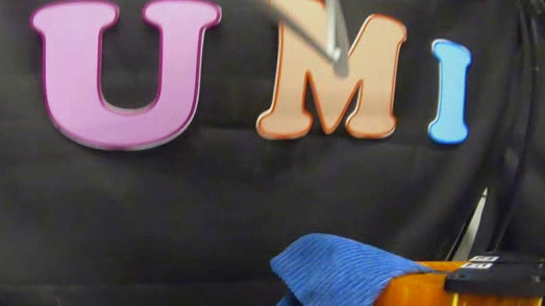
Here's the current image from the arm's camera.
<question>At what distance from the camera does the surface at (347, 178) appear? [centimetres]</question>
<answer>roughly 65.0 centimetres</answer>
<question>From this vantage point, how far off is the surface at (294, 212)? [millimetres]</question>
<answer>roughly 626 millimetres</answer>
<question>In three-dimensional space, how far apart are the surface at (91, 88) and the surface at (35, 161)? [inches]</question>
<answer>roughly 6.6 inches</answer>
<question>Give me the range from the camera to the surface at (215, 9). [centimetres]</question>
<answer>roughly 49.3 centimetres</answer>
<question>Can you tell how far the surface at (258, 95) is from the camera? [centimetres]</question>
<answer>roughly 55.1 centimetres</answer>
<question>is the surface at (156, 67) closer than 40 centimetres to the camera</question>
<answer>no</answer>
